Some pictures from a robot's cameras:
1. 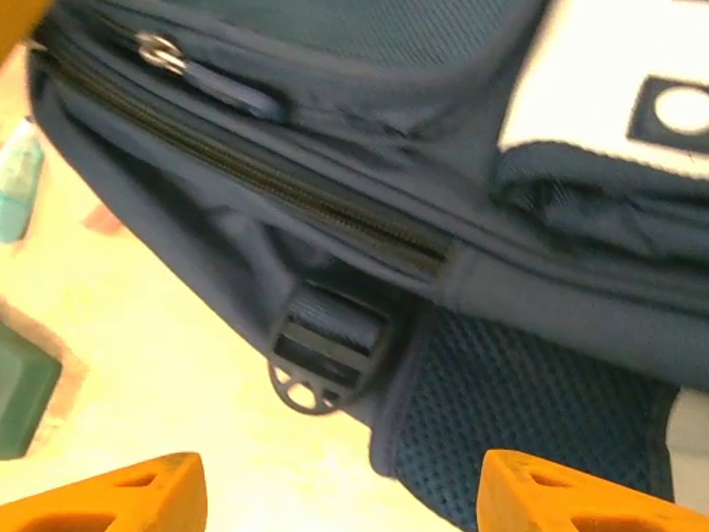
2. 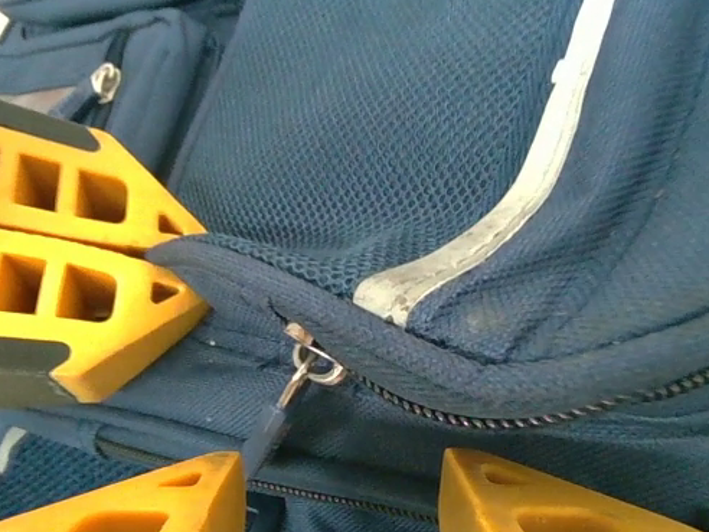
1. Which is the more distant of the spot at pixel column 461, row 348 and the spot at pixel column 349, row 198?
The spot at pixel column 349, row 198
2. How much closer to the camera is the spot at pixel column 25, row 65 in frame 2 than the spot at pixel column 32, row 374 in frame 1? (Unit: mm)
113 millimetres
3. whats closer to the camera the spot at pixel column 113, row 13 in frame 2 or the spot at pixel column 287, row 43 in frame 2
The spot at pixel column 287, row 43 in frame 2
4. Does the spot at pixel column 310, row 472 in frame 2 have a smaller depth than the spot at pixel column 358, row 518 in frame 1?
Yep
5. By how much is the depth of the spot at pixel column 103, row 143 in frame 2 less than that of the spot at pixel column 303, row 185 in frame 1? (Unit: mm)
44 millimetres
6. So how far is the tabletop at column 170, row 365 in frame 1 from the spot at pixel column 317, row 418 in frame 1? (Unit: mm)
101 millimetres
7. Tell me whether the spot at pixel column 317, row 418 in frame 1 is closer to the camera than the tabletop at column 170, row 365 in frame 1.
Yep
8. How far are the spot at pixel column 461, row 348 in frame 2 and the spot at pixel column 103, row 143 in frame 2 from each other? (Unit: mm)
88 millimetres
